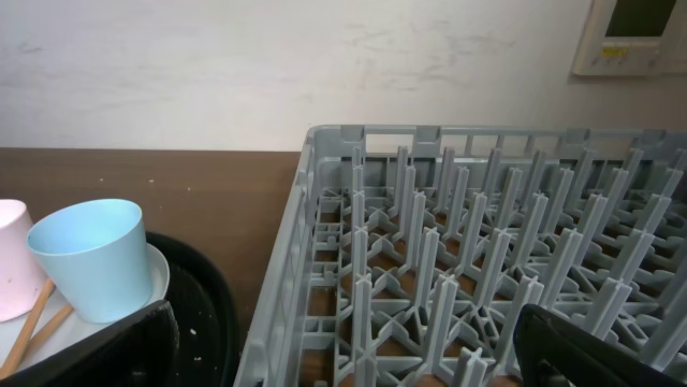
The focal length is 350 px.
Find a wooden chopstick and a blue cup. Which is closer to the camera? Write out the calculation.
Wooden chopstick: at (25, 337), depth ≈ 24.9 cm
Blue cup: at (97, 235), depth ≈ 30.5 cm
Comparison: 24.9 < 30.5
Closer: wooden chopstick
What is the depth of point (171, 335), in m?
0.093
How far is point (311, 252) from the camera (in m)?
0.353
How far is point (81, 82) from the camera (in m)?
0.588
